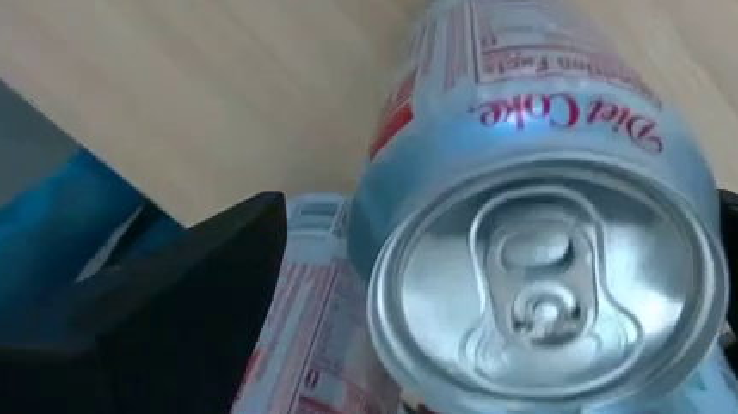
What is the lateral distance, with direction, from the gripper tips to the silver Diet Coke can seen at (539, 215)? Answer in a sentence. That's 3 mm to the right.
For this image, determine the depth of the silver Diet Coke can seen at (539, 215). Answer in a sentence. It's roughly 84 mm from the lens.
